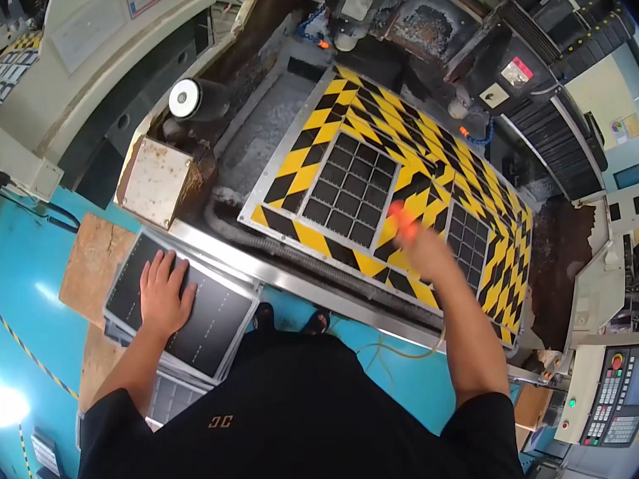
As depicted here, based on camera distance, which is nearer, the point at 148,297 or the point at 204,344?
the point at 148,297

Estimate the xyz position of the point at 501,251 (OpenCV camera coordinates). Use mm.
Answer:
(623, 38, 731)

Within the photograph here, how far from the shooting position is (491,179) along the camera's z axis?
0.791m

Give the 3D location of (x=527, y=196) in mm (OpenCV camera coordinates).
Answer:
(1029, -218, 973)

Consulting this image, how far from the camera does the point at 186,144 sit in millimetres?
429

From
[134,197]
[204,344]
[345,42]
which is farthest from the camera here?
[345,42]

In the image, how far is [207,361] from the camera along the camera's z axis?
0.420 m

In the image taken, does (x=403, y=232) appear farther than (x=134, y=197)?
Yes

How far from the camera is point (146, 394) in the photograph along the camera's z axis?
11.28 inches

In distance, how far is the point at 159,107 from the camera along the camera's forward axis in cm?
34.8

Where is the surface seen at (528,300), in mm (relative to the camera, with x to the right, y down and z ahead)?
(935, 261, 861)

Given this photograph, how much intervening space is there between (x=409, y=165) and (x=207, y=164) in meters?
0.518

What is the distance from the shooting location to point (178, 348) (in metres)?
0.411

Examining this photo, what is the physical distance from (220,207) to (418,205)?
1.634 ft

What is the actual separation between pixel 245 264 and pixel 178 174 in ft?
0.607

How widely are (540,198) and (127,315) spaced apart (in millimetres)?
1670

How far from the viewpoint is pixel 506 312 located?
696 mm

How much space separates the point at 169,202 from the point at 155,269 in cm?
13.1

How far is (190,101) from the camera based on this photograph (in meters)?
0.309

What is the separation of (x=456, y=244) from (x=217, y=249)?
0.612m

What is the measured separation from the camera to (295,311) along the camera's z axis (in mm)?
1303

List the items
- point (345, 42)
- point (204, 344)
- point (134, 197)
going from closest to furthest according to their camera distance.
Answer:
point (134, 197), point (204, 344), point (345, 42)
